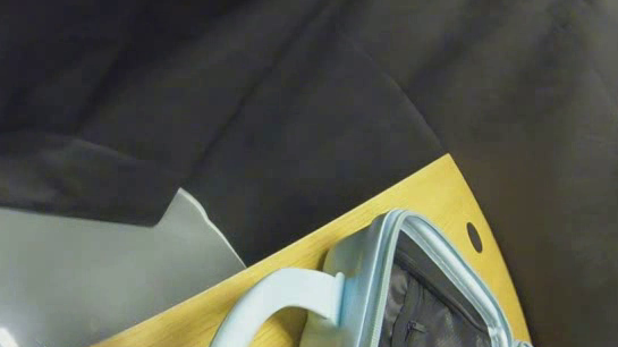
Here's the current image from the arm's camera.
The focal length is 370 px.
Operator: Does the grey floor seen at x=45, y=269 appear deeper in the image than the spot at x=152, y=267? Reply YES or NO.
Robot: NO
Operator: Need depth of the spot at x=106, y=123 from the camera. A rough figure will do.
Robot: 66 centimetres
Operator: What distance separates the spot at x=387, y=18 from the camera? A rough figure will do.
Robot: 64 centimetres
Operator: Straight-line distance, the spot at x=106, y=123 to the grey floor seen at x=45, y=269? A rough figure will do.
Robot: 49 centimetres
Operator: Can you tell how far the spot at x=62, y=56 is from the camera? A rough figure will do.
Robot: 46 centimetres
